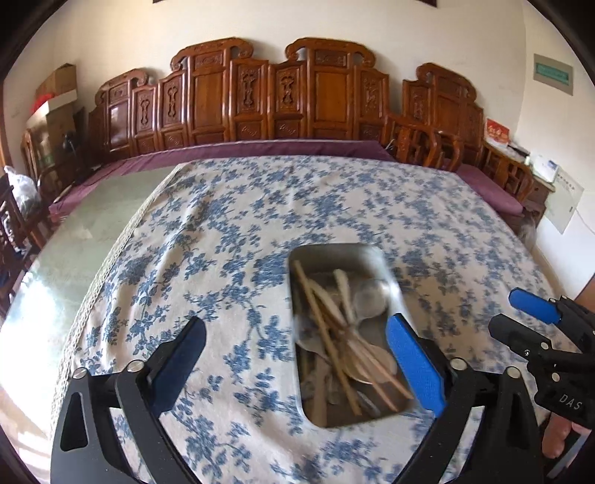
camera range to the floral cloth @ column 238, row 238 (cm):
37
the surface at column 279, row 165 depth (cm):
60
greater camera distance (the surface at column 367, row 203, the surface at column 359, row 111):
surface at column 359, row 111
d(the floral cloth @ column 238, row 238, the surface at column 267, row 130) (cm):
103
3D distance between the surface at column 279, row 165 and the surface at column 367, row 203 (cm):
27
distance camera to the surface at column 267, row 130 (cm):
115
